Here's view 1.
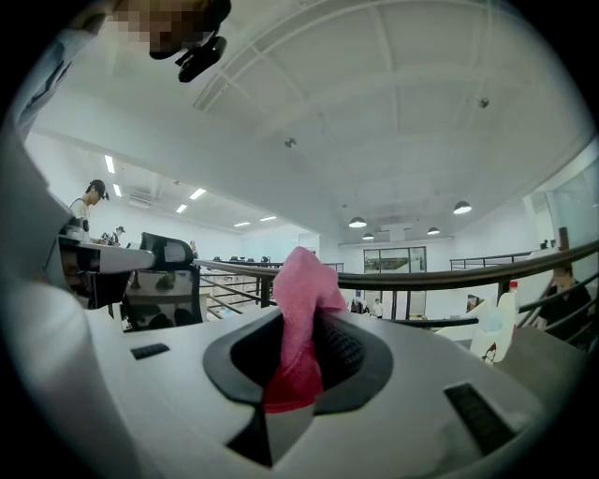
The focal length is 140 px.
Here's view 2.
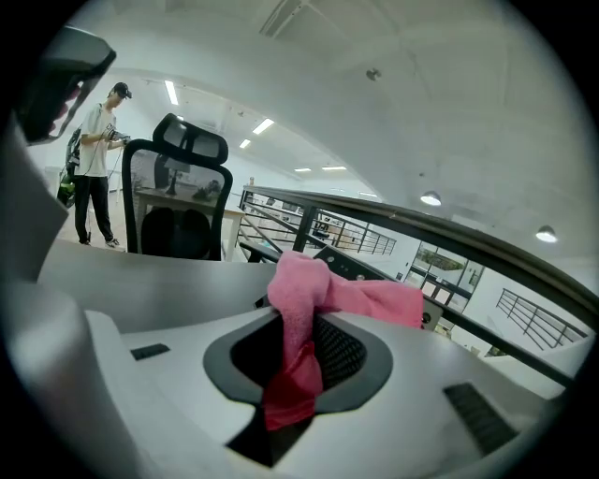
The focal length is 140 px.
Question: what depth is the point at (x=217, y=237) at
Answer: 0.68 m

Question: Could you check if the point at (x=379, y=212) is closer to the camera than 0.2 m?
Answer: no

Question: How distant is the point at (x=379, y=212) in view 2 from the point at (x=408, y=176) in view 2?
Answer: 5.22 m

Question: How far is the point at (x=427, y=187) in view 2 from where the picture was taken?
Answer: 3.83 m

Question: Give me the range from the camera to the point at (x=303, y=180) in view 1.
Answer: 3.99 m

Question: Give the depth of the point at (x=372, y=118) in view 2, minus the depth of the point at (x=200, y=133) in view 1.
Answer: 0.67 m

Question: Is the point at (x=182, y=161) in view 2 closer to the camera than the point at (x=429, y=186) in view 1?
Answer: yes

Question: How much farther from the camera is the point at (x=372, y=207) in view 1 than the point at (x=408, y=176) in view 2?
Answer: 1.41 m

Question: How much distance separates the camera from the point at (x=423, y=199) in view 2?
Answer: 2.74 m

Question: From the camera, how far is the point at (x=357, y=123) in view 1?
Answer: 2.23 m

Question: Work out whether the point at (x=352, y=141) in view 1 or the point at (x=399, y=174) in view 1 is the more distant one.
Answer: the point at (x=399, y=174) in view 1

